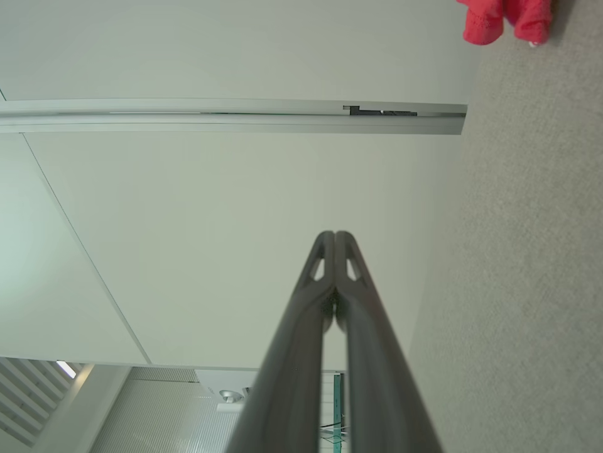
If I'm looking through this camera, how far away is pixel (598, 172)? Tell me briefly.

Close to 141 mm.

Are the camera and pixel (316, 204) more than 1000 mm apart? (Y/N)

N.

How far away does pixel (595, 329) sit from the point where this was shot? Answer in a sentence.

It's 143 mm away.

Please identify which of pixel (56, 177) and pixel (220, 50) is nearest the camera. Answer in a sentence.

The closer one is pixel (220, 50).

